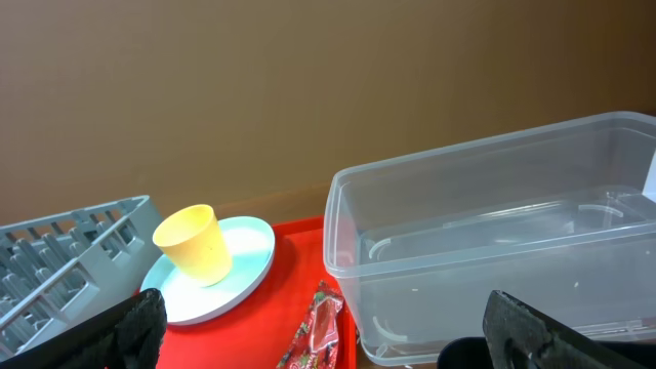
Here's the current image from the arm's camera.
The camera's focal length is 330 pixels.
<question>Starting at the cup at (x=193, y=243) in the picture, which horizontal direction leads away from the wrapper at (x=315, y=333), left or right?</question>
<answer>left</answer>
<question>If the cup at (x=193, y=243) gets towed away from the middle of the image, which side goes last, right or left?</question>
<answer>right</answer>
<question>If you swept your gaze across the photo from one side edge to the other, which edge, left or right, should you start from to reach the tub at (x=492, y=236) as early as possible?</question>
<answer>right</answer>
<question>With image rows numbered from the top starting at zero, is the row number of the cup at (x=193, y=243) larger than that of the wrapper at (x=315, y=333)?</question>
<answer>no</answer>
